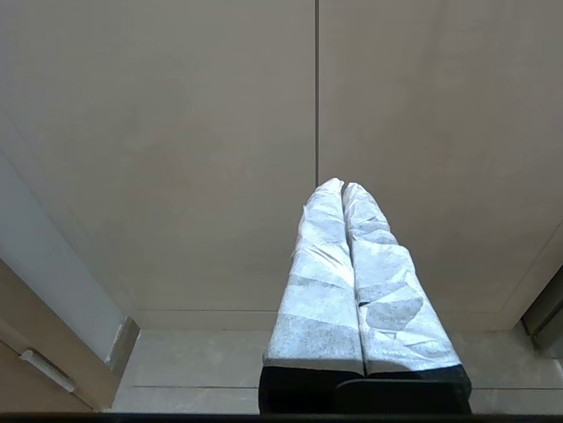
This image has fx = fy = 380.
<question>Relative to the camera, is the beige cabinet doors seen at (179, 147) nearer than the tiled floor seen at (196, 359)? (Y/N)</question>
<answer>Y</answer>
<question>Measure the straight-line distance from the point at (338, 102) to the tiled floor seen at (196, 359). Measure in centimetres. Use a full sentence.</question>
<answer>Measured point to point, the point at (338, 102) and the tiled floor seen at (196, 359) are 77.9 cm apart.</answer>
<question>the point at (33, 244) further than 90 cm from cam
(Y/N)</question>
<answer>N</answer>
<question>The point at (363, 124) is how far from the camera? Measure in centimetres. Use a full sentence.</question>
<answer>The point at (363, 124) appears at a camera distance of 53.4 cm.</answer>
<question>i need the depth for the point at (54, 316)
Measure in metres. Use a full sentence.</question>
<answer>The point at (54, 316) is at a depth of 0.718 m.</answer>
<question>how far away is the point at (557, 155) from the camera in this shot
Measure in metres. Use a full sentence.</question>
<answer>Seen from the camera, the point at (557, 155) lies at a depth of 0.546 m.</answer>
